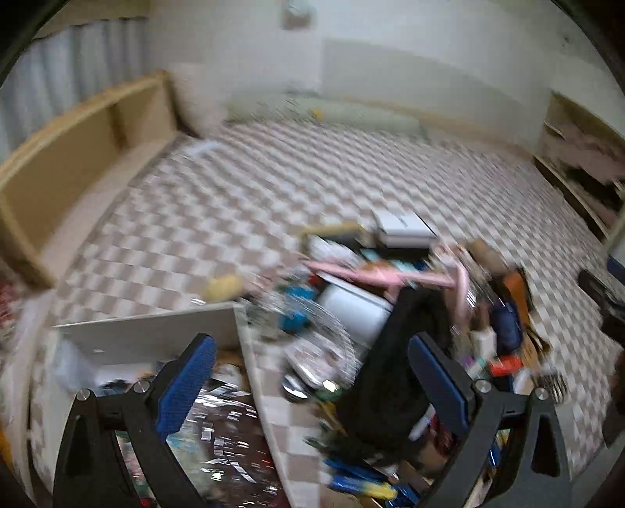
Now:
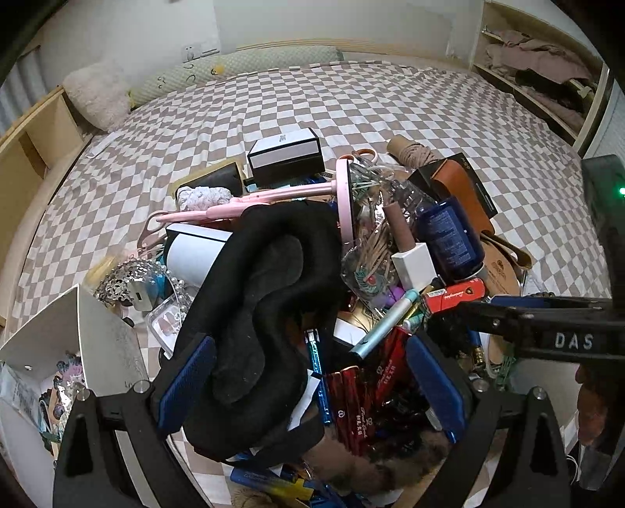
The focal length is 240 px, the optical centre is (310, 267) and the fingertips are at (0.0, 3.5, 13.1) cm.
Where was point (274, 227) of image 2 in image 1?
[419, 306]
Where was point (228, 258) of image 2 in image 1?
[395, 323]
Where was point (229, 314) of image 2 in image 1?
[392, 361]
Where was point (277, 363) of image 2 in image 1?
[420, 394]
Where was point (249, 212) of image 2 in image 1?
[403, 291]
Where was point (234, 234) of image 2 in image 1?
[395, 305]
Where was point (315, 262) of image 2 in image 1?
[439, 335]
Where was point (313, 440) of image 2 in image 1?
[422, 446]
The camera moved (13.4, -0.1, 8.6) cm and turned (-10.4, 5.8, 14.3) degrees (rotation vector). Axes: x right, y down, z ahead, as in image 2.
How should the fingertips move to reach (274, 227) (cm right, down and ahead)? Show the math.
Match in image 1: (419, 306)
Lens distortion: too large to triangulate
Depth ≈ 19.2 cm
Right of the camera = (x − centre x) × depth / focal length = (274 − 310) × 19.2 / 240 = -2.9 cm
Down from the camera = (y − centre y) × depth / focal length = (227 − 267) × 19.2 / 240 = -3.2 cm
From the fingertips = (right, down, depth) − fingertips = (-2.9, -3.2, 19.2) − (0.0, 3.5, 13.1) = (-2.9, -6.7, 6.1) cm
Is that point where the fingertips would close? no
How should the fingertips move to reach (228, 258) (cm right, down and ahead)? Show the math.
Match in image 1: (395, 323)
Lens distortion: too large to triangulate
Depth ≈ 16.8 cm
Right of the camera ≈ -6.0 cm
Down from the camera ≈ -0.7 cm
From the fingertips = (right, down, depth) − fingertips = (-6.0, -0.7, 16.8) − (0.0, 3.5, 13.1) = (-6.0, -4.2, 3.7) cm
Is that point where the fingertips would close? no
